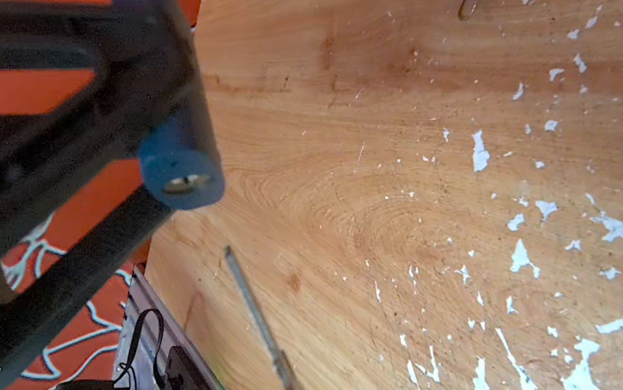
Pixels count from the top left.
What's the z-distance of the surface at x=540, y=323 from the camera in inches? Answer: approximately 7.8 inches
Camera distance of the surface at x=412, y=168 in inches? Answer: approximately 10.6 inches
i need the depth for the surface at x=514, y=204
[inches] Answer: approximately 8.5 inches
closest to cam between the surface at x=128, y=71 and the surface at x=567, y=214? Answer: the surface at x=128, y=71
Need depth of the surface at x=496, y=234 from the camera. [inches] Answer: approximately 8.7 inches
What's the camera's distance to the surface at x=416, y=371 in inches? Answer: approximately 9.8 inches
